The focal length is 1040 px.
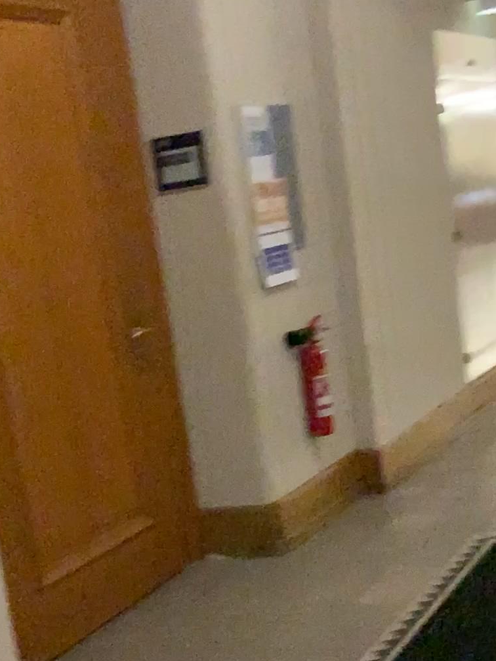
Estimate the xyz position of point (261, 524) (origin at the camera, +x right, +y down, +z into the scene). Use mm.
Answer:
(57, 805, 4305)

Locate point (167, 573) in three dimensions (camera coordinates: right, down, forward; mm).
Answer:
(-329, 1000, 4235)

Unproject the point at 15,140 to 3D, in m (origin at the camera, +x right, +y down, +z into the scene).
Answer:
(-0.80, -0.65, 3.59)

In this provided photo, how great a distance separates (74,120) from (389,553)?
207cm

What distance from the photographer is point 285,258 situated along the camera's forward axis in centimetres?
465

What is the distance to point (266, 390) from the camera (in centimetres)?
437

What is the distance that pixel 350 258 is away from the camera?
16.6 feet

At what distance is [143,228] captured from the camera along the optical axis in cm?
422

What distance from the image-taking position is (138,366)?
4.15 metres

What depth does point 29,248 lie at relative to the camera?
11.9ft

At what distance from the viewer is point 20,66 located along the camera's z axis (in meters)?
3.64

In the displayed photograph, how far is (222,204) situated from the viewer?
422 centimetres

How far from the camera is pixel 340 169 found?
5057 millimetres

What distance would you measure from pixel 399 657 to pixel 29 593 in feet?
4.07
